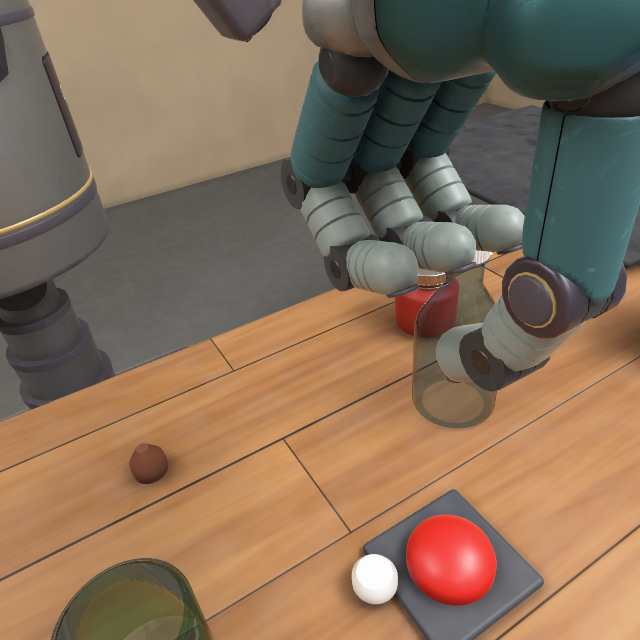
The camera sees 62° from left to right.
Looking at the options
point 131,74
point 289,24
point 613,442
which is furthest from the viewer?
point 289,24

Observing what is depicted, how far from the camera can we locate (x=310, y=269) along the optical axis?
2291 mm

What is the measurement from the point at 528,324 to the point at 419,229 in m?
0.088

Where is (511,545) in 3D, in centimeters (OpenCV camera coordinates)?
(16.0, 18.9, 44.4)

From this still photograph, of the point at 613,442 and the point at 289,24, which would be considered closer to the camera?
the point at 613,442

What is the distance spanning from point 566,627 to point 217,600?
26.6 cm

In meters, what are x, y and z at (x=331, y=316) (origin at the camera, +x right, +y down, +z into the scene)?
(0.016, -0.005, 0.726)

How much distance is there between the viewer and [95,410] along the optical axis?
2.015 feet

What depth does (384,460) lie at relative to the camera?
52.5cm

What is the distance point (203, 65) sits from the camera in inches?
114.78

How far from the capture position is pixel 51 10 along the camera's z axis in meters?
2.459

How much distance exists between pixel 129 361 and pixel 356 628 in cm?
164.0

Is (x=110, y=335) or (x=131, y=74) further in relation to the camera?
(x=131, y=74)

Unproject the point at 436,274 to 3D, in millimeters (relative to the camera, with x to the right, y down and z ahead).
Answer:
(136, -53, 621)

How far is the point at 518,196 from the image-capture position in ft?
3.089

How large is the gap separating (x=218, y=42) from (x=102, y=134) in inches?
31.74

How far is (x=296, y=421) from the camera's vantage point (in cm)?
57.6

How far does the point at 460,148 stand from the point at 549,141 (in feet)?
3.453

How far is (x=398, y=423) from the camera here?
562 millimetres

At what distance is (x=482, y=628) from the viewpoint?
0.387 meters

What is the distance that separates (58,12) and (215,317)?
169.6 cm

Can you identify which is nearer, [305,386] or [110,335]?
[305,386]

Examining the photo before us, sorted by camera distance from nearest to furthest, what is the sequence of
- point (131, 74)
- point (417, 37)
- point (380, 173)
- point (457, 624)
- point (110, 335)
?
point (417, 37), point (380, 173), point (457, 624), point (110, 335), point (131, 74)
